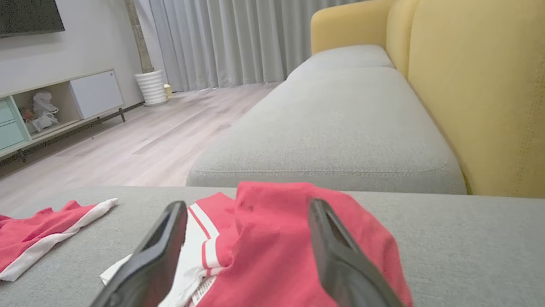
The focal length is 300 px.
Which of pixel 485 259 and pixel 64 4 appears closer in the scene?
pixel 485 259

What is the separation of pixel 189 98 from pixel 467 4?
322.8 cm

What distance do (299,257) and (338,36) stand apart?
9.034 ft

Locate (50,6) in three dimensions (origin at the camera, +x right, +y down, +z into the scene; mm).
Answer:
(-1825, -1218, 2388)

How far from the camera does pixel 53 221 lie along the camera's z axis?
370mm

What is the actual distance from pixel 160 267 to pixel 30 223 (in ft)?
1.54

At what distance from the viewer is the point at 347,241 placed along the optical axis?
8.8 cm

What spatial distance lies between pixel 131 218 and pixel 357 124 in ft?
1.68

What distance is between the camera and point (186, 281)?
0.23 metres

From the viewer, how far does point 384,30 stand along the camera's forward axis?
2537mm

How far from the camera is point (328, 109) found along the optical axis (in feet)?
2.72

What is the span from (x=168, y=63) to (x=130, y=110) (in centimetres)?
102.7

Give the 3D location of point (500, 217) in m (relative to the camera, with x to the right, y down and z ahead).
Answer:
(0.240, 0.068, 0.328)

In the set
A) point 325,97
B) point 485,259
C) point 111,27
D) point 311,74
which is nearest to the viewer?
point 485,259

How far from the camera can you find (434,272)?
9.91 inches

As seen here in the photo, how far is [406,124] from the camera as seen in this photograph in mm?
694

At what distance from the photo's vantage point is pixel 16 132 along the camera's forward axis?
1863 millimetres

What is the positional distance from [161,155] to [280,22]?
8.175 ft

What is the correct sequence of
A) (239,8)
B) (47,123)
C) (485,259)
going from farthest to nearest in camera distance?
(239,8) > (47,123) > (485,259)

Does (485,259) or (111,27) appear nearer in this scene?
(485,259)

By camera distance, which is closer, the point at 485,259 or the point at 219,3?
the point at 485,259

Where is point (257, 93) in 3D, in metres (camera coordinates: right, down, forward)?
(-0.166, -0.642, 3.305)

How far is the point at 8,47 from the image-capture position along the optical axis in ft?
6.89
